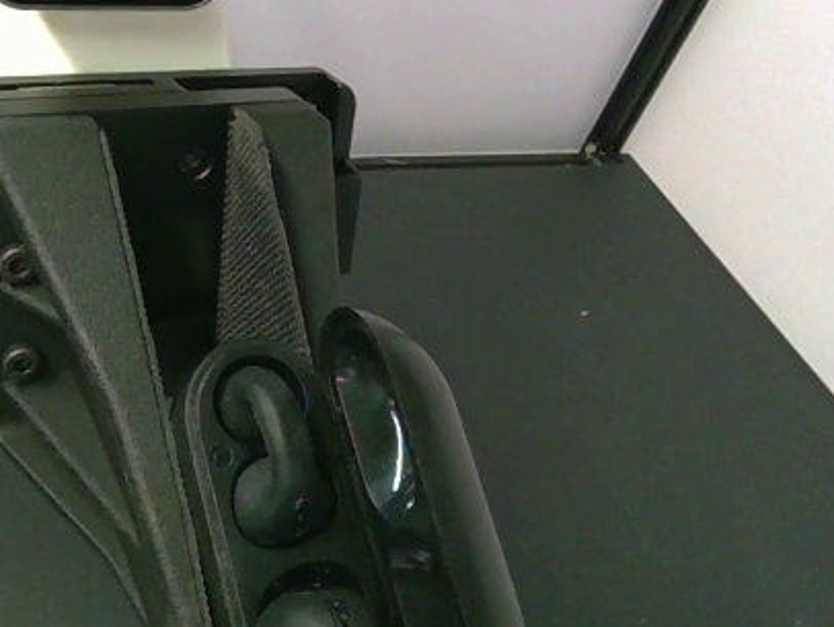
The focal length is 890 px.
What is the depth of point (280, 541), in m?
0.125
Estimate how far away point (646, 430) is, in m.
0.661
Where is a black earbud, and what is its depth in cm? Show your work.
Position in the image: (282, 484)
Endpoints: (263, 368), (290, 543)
Size in the image = √((290 − 263)² + (543 − 368)²) = 177 px
Actual size ≈ 2.5 cm
Depth = focal length × actual size ÷ size in the image = 890 × 2.5 ÷ 177 = 12.6 cm
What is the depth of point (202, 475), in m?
0.127
